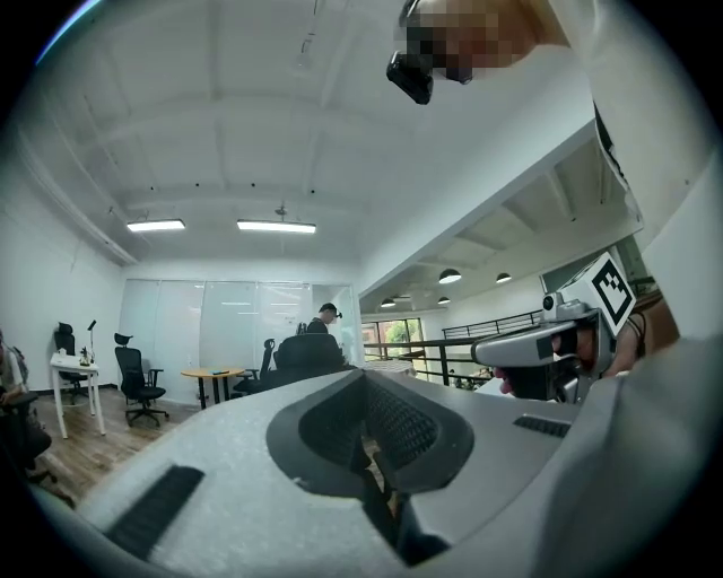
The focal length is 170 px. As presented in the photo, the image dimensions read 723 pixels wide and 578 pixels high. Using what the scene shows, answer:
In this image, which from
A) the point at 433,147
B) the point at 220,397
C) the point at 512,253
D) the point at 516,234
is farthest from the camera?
the point at 512,253

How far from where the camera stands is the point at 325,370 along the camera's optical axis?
2.842ft

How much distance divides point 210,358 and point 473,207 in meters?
4.617

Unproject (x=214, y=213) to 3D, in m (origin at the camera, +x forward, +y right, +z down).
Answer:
(2.710, -3.091, -1.501)

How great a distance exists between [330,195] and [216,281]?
9.737ft

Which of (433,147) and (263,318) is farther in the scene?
(263,318)

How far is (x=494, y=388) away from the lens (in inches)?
28.60

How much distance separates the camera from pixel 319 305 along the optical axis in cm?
367.5

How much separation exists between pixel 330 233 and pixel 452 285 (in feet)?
21.204

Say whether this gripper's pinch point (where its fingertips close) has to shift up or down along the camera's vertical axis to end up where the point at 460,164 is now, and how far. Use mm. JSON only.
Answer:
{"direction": "up", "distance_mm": 1409}

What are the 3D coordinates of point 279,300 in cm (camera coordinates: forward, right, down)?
(335.6, -175.5, 30.7)

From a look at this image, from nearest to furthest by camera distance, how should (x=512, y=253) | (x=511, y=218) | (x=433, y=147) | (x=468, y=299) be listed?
(x=433, y=147), (x=511, y=218), (x=512, y=253), (x=468, y=299)

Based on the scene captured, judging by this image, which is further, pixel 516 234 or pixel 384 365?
pixel 516 234

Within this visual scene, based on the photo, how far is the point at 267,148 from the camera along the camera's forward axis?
2039mm

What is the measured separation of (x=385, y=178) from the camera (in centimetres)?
289.8

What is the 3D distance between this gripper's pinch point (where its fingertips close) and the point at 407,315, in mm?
9048

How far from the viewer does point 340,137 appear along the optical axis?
2103mm

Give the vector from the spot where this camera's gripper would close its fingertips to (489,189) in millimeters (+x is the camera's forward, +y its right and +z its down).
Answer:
(1136, 1163, -958)

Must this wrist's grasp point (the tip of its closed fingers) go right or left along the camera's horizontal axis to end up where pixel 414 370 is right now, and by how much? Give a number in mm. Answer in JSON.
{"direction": "right", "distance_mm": 571}

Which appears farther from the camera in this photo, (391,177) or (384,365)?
(391,177)

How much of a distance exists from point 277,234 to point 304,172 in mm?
1707

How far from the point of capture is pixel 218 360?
8.174 feet

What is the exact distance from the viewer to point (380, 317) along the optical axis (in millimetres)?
8040

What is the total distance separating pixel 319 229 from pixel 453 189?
3076 millimetres

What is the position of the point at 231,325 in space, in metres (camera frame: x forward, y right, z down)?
(2.800, -2.581, 0.772)

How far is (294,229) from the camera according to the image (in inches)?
103.84

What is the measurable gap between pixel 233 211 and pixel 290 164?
5.196ft
